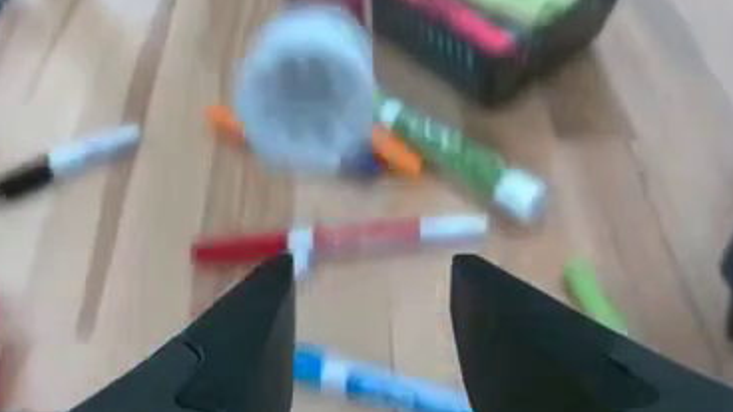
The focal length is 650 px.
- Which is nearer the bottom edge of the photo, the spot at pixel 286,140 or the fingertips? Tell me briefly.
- The fingertips are closer to the bottom edge than the spot at pixel 286,140.
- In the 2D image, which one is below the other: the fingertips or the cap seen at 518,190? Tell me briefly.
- In the 2D image, the fingertips are below the cap seen at 518,190.
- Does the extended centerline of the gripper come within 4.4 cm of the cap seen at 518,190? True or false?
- false
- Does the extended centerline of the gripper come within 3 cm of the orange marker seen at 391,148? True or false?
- false
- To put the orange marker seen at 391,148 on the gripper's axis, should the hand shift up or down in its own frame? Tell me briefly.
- Go down.
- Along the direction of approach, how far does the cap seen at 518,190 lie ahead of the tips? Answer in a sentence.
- In the gripper's forward direction, the gap from the tips to the cap seen at 518,190 measures 16.5 cm.
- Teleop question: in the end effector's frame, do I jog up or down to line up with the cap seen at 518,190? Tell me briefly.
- Move the gripper down.
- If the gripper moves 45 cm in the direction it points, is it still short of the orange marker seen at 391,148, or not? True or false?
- false
